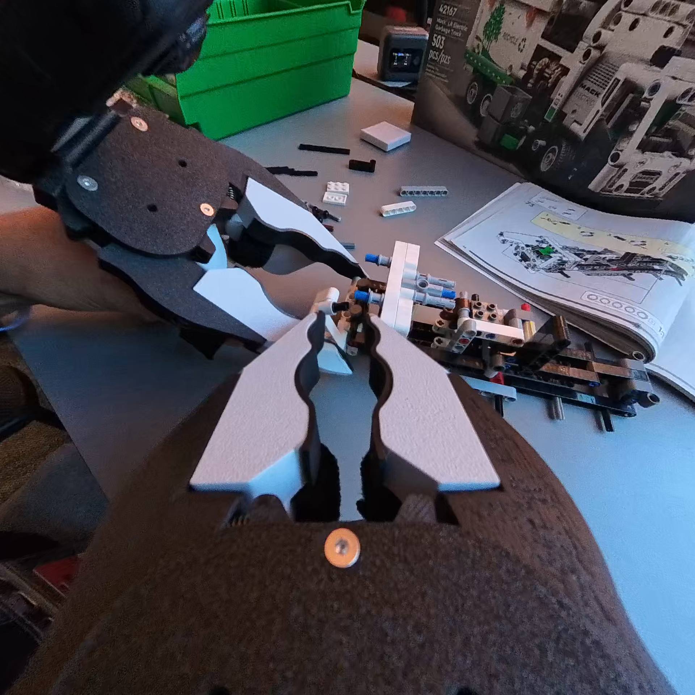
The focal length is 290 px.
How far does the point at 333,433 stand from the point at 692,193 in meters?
0.399

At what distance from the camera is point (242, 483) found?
6.3cm

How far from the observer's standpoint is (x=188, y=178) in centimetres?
13.6

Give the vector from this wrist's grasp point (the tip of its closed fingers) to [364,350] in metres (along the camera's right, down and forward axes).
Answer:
(0.013, 0.017, 0.064)

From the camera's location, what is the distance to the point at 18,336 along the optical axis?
20.4 cm

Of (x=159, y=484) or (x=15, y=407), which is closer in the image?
(x=159, y=484)

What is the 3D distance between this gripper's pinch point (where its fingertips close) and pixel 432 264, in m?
0.156

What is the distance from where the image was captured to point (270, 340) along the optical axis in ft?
0.488

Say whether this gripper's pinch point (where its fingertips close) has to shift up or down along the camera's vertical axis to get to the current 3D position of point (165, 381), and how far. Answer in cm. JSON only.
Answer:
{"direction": "down", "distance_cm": 3.8}

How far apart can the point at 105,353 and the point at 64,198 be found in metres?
0.127

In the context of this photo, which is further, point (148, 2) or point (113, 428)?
point (113, 428)

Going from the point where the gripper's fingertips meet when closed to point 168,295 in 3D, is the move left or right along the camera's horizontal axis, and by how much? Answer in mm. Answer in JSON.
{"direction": "left", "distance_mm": 75}

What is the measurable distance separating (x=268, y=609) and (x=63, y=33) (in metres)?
0.126

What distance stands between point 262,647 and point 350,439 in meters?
0.143

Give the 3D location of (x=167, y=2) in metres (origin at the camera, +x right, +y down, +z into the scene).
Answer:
(-0.038, -0.073, 0.062)

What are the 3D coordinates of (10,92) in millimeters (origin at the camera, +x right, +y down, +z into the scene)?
(-95, -72, 82)

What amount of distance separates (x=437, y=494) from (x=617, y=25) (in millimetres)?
422

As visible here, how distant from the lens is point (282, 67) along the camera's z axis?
0.363m

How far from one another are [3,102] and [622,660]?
0.609 ft

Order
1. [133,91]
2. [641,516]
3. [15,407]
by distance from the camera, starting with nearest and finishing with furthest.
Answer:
1. [641,516]
2. [15,407]
3. [133,91]

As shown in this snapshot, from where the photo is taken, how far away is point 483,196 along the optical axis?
0.340m

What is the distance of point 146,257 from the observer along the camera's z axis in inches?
4.78

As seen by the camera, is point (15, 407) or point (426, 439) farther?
point (15, 407)

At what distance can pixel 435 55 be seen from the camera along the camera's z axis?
1.185 ft

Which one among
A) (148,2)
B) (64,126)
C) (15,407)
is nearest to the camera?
(148,2)

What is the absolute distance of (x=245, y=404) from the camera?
8.3 cm

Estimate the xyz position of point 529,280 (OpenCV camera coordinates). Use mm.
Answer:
(162, -60, 260)
